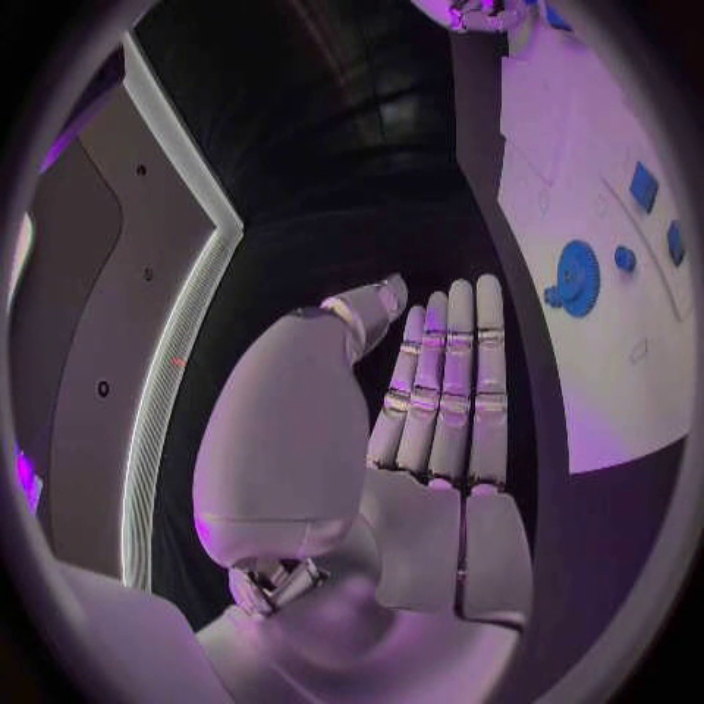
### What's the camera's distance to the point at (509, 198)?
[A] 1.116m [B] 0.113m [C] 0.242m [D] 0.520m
C

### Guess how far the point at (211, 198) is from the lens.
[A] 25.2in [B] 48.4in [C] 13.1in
B

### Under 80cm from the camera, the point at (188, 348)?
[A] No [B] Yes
A

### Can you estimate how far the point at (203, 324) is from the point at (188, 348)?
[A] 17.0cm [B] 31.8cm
A

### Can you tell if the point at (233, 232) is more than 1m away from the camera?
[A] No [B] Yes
B

